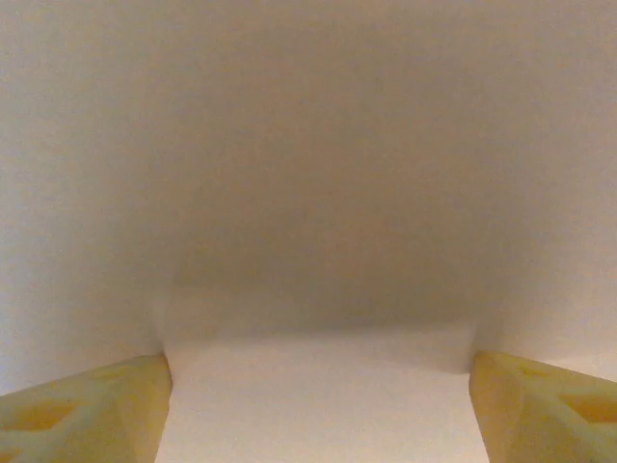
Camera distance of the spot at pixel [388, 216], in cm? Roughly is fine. Roughly 8 centimeters.
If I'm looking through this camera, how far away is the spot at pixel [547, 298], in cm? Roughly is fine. Looks like 9 centimeters.
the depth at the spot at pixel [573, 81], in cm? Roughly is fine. It's about 7 centimeters away.
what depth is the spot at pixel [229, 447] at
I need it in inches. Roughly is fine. That's 4 inches.
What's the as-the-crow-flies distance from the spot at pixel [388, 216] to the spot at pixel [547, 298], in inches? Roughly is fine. Roughly 2 inches in a straight line.
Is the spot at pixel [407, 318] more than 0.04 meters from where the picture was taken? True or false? True
